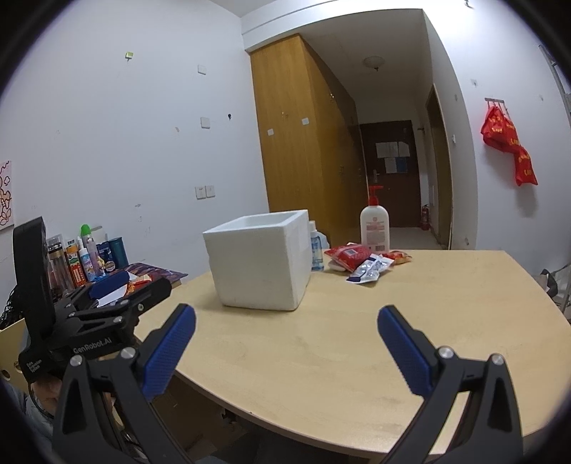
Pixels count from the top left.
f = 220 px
farther of the spot at column 270, row 76 and the spot at column 341, row 85	the spot at column 341, row 85
farther of the spot at column 300, row 358 and the spot at column 404, row 310	the spot at column 404, row 310
farther of the spot at column 302, row 94 and the spot at column 195, row 259	the spot at column 302, row 94
the spot at column 306, row 288 depth from viewpoint	48 cm
the spot at column 195, row 259 → the spot at column 341, row 85 length	326 cm
